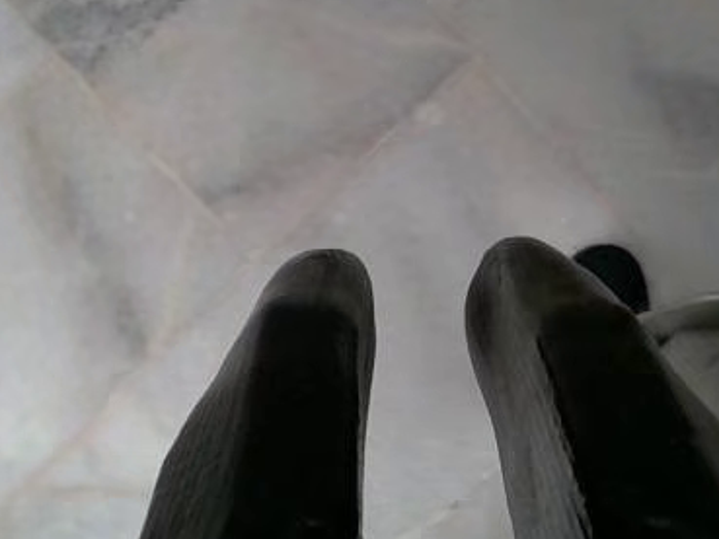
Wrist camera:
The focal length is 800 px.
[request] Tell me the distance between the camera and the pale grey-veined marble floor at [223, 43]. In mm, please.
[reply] 672 mm
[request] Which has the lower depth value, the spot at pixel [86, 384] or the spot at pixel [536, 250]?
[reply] the spot at pixel [536, 250]
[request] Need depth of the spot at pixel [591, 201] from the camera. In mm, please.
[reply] 641 mm
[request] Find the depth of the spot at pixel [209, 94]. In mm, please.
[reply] 675 mm
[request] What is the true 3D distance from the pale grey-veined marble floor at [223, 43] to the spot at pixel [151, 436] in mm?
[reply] 344 mm
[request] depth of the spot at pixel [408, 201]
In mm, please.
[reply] 657 mm
